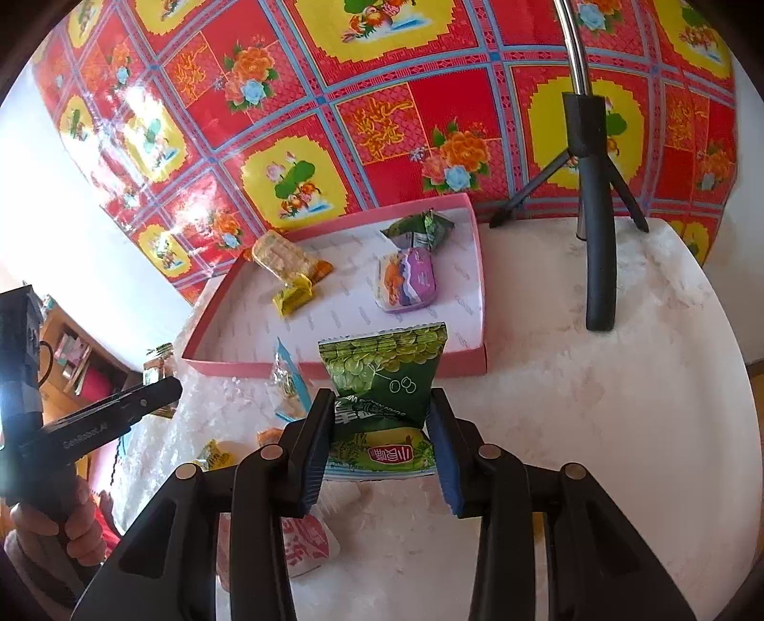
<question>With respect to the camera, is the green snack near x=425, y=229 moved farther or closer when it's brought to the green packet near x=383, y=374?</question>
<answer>Closer.</answer>
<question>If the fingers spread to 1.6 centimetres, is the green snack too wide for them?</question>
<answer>Yes.</answer>
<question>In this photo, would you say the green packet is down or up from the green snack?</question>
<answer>Down.</answer>
